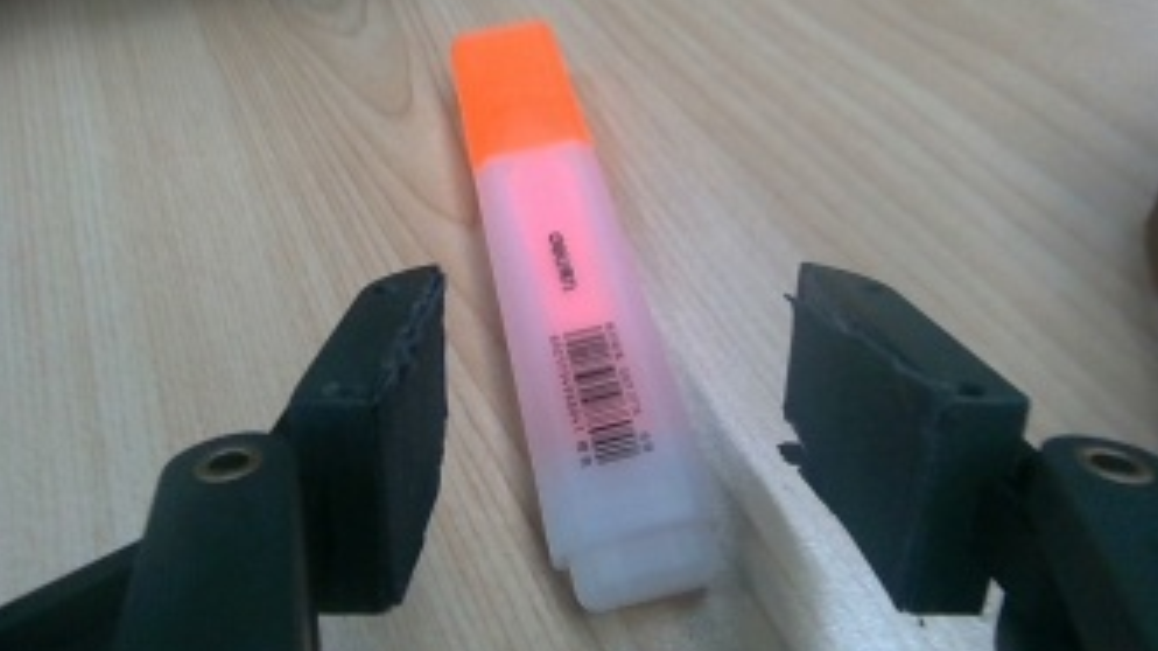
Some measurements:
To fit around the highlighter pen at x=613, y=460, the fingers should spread 0.023 m.
